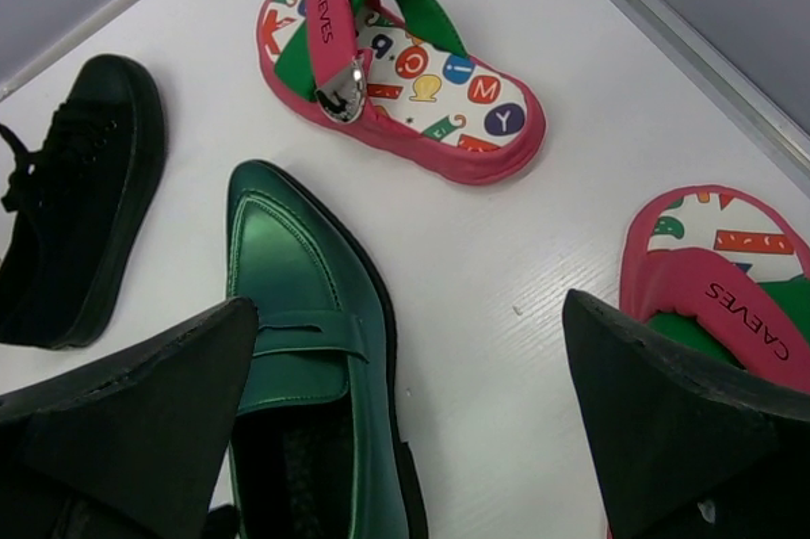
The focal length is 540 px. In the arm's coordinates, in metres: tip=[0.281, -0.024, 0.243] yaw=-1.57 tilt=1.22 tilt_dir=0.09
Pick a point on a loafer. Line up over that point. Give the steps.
Loafer: at (323, 465)
Spot straight below the gripper: (502, 372)
Gap right in the picture ≈ -0.106 m
Gap up in the picture ≈ -0.055 m
Picture right, in the arm's axes = (cos(yaw), sin(yaw)) = (cos(-1.57), sin(-1.57)) = (0.001, -1.000)
Picture up, in the arm's axes = (-sin(yaw), cos(yaw)) = (1.000, 0.001)
Move = gap right × picture right + gap up × picture up = -0.106 × (0.001, -1.000) + (-0.055) × (1.000, 0.001) = (-0.055, 0.106) m
Goal = tip + move = (0.281, -0.024) + (-0.055, 0.106) = (0.226, 0.082) m
Length of the move = √((-0.055)² + 0.106²) = 0.119 m
Lined up already (within 0.02 m)? 0.119 ≥ 0.02, so no
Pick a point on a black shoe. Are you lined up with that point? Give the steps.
Black shoe: at (81, 192)
Spot straight below the gripper: (502, 372)
Gap right in the picture ≈ -0.308 m
Gap up in the picture ≈ 0.138 m
Picture right, in the arm's axes = (cos(yaw), sin(yaw)) = (cos(-1.57), sin(-1.57)) = (0.001, -1.000)
Picture up, in the arm's axes = (-sin(yaw), cos(yaw)) = (1.000, 0.001)
Move = gap right × picture right + gap up × picture up = -0.308 × (0.001, -1.000) + 0.138 × (1.000, 0.001) = (0.138, 0.308) m
Goal = tip + move = (0.281, -0.024) + (0.138, 0.308) = (0.419, 0.284) m
Length of the move = √(0.138² + 0.308²) = 0.338 m
Lined up (within 0.02 m)? 0.338 ≥ 0.02, so no
